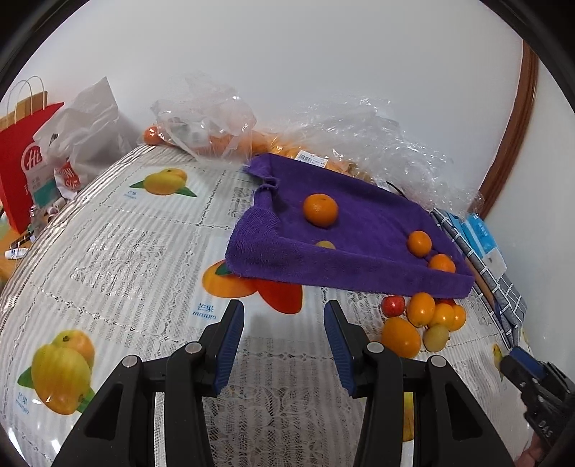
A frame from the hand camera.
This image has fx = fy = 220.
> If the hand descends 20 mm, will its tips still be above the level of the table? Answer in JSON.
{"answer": true}
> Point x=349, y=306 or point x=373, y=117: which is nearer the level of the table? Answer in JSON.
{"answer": "point x=349, y=306"}
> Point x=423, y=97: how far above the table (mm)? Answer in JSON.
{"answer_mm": 277}
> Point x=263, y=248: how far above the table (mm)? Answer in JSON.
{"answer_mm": 30}
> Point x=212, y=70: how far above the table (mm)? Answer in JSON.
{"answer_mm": 150}
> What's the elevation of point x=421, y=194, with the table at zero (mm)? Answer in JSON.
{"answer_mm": 44}
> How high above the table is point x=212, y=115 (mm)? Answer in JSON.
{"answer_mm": 84}
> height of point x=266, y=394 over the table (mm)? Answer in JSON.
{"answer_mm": 0}
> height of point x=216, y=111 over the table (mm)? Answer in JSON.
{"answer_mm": 91}
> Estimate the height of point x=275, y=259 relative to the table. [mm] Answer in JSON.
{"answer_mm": 23}
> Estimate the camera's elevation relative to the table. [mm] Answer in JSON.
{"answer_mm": 139}
